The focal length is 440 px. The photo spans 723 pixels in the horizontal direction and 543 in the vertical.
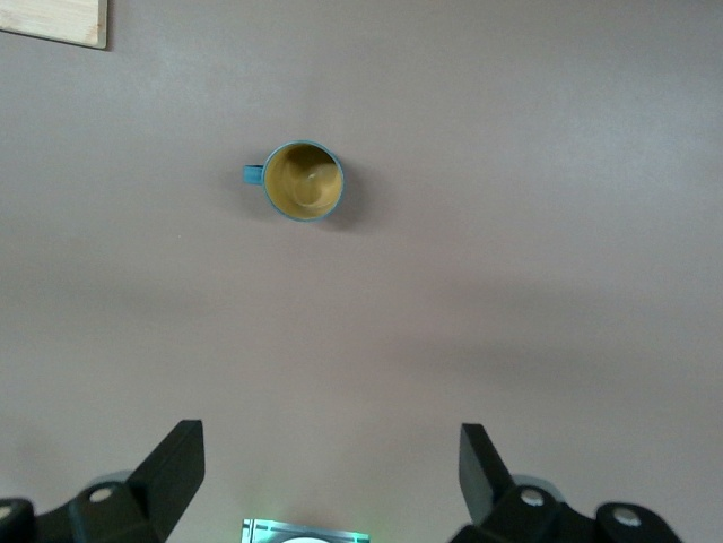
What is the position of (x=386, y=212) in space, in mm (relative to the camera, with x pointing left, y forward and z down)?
(-28, 541, -75)

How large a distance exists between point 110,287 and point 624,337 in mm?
683

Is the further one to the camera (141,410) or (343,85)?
(141,410)

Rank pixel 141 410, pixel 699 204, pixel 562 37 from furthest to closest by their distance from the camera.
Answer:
pixel 141 410 > pixel 699 204 > pixel 562 37

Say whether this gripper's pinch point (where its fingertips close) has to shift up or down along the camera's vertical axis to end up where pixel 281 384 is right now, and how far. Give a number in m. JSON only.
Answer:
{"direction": "down", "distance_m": 0.092}

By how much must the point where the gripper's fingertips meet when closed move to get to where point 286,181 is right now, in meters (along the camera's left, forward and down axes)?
(0.083, 0.362, -0.170)

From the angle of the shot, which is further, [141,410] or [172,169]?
[141,410]

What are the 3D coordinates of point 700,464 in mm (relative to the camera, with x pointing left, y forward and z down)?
(-487, 627, 276)

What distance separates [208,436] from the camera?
0.62 m

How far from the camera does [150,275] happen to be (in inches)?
22.15

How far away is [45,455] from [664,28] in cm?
97.7

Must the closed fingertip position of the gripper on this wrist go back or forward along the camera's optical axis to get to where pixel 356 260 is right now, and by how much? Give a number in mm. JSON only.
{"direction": "forward", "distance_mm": 393}

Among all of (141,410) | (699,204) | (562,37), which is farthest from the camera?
(141,410)

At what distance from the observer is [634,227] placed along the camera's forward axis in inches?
21.43

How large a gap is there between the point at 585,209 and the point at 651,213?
8.3 cm

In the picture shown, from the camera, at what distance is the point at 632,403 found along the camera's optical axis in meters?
0.60

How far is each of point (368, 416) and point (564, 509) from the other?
0.53 m

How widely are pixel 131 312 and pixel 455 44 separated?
0.52 m

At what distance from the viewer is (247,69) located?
502 mm

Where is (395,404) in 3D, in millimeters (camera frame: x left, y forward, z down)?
(-44, 606, 182)

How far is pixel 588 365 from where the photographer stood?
590 millimetres

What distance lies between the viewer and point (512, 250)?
1.811 ft

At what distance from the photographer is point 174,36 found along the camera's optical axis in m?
0.49

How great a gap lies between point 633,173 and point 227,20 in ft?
1.68

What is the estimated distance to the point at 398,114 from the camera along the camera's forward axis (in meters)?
0.51

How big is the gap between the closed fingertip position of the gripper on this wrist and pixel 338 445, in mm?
495

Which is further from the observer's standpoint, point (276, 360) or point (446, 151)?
point (276, 360)
